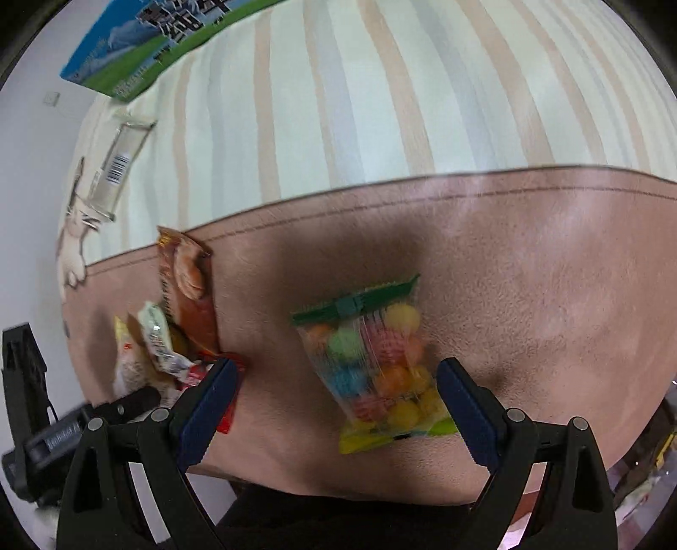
- Please tell me the depth of the point at (462, 112) as seen from the camera. Answer in millimetres. A rough figure will do.
- Depth: 100 millimetres.
- Judging from the image, how far is the point at (529, 391) from the point at (421, 473)? Answer in millimetres. A rough figure will do.
- About 90 millimetres apart.
- Which object, the point at (421, 473) or the point at (471, 283), has more distance to the camera?
- The point at (421, 473) sits farther back.
- Give the depth of the point at (529, 391) relative to the camera. Answer in millimetres. A rough figure will do.
- Looks like 109 millimetres.
